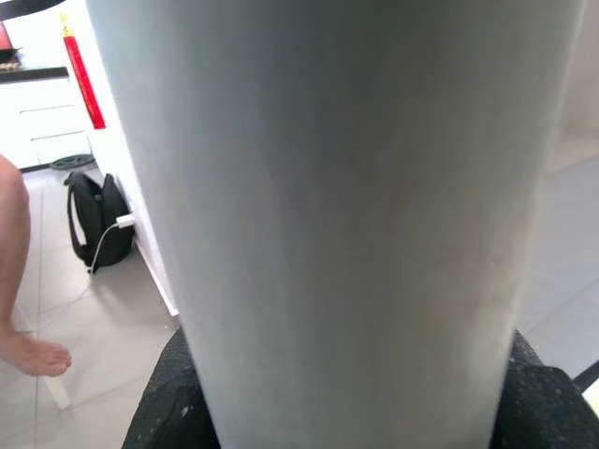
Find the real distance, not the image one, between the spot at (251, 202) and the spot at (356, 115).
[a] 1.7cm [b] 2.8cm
[a] 1.7cm

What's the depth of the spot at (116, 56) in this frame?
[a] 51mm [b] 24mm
[a] 51mm

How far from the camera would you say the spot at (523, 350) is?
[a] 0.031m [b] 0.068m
[b] 0.068m

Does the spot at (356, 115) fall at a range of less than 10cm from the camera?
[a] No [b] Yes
[b] Yes

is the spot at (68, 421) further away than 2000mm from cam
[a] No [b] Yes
[a] No

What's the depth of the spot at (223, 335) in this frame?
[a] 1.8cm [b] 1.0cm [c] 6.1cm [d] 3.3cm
[c] 6.1cm

